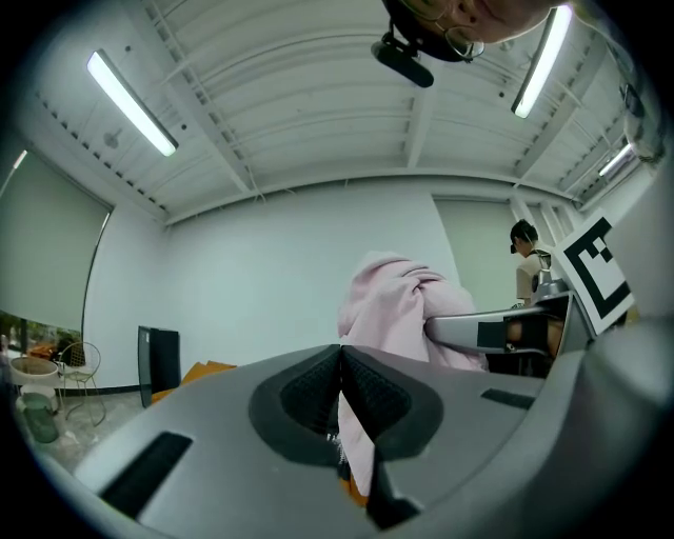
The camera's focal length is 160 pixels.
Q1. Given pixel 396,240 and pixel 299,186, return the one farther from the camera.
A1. Pixel 299,186.

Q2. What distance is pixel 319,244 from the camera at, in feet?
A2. About 5 ft.

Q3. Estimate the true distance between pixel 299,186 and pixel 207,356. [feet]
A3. About 7 ft.

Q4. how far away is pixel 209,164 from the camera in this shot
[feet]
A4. About 4 ft.

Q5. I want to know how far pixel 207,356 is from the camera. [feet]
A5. About 4 ft.

